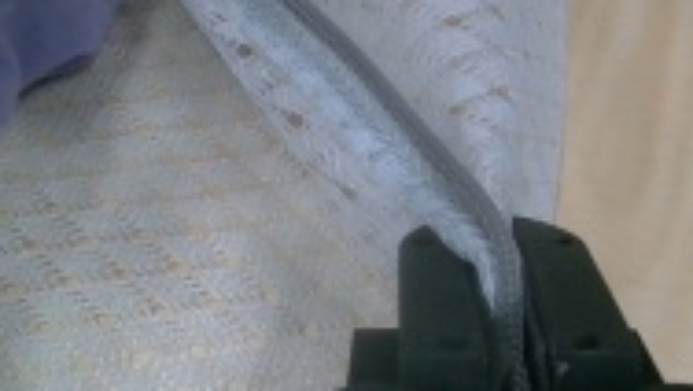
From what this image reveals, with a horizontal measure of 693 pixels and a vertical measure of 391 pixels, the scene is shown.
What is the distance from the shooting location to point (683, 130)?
13.2cm

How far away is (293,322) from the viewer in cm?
12.1

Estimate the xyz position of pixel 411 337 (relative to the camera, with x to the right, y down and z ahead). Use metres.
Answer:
(0.006, 0.014, 0.077)

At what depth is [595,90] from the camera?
0.443ft

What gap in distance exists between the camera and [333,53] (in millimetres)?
111

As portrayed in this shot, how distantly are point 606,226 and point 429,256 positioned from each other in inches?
1.68

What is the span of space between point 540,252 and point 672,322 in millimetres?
40

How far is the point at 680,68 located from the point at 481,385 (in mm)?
90

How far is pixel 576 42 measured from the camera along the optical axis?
13.9 cm

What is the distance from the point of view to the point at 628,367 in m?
0.07

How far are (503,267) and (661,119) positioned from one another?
0.06 metres

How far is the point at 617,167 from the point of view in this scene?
0.420ft

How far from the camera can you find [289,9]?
118 mm

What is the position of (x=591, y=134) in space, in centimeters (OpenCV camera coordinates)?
(4.1, -1.0, 13.0)

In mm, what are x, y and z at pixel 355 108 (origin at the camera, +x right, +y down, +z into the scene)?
(1, -11, 106)

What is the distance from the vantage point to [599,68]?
0.14m
